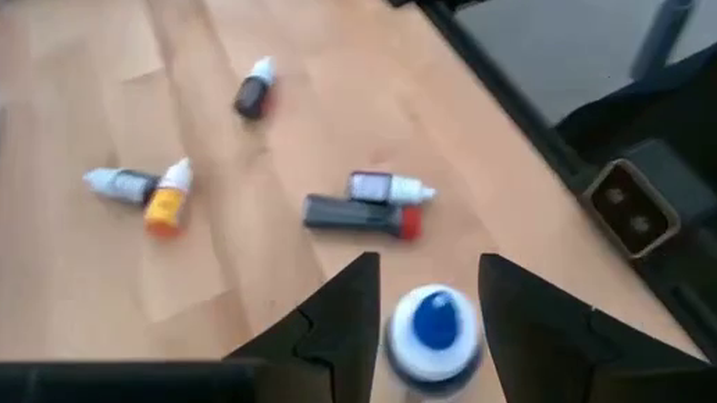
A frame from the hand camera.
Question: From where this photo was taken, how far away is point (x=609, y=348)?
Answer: 5.9 cm

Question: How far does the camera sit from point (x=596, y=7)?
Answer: 155.0 cm

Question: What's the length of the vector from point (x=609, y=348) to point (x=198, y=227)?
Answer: 25.1 cm

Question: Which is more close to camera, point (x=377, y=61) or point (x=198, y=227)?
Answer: point (x=198, y=227)

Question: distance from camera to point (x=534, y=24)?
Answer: 153.2 cm

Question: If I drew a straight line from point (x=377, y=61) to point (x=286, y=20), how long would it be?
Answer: 8.8 cm

